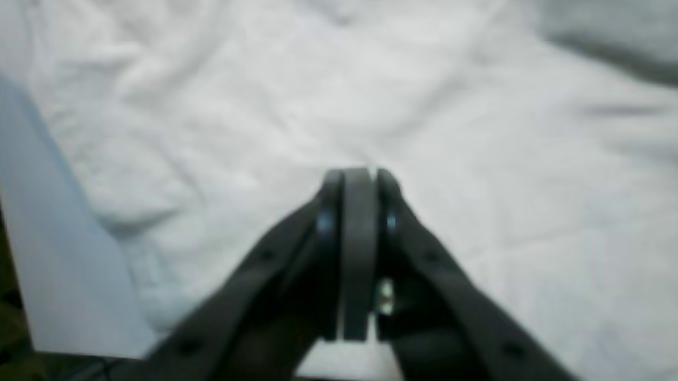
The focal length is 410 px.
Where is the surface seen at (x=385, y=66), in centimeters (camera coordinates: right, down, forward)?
(1.8, -4.9, 16.5)

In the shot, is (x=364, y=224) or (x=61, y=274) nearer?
(x=364, y=224)

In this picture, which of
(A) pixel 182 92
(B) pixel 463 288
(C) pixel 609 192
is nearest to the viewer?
(B) pixel 463 288

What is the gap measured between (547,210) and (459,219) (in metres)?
0.032

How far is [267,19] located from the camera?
18.3 cm

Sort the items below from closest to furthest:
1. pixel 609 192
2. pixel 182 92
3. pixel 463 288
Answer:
pixel 463 288, pixel 609 192, pixel 182 92

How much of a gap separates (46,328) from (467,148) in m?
0.290

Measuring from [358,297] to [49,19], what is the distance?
24.5 cm

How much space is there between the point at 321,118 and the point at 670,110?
12.5 cm

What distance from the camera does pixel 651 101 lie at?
0.444ft

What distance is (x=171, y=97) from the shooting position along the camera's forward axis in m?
0.208

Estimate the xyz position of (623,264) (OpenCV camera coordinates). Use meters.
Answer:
(0.103, 0.027, 0.142)

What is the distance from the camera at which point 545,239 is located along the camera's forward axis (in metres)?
0.151

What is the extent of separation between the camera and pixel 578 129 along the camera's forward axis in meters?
0.144

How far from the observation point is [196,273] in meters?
0.215

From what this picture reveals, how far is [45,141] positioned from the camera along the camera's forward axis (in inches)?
9.76

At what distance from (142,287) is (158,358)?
0.632 feet

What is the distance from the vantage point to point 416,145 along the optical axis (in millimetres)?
164

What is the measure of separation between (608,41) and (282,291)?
0.137 meters

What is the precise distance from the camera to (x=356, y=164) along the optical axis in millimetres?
173

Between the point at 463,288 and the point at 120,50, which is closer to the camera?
the point at 463,288

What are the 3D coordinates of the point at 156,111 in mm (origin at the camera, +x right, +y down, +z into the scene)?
(-92, -39, 212)

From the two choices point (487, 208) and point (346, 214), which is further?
point (487, 208)
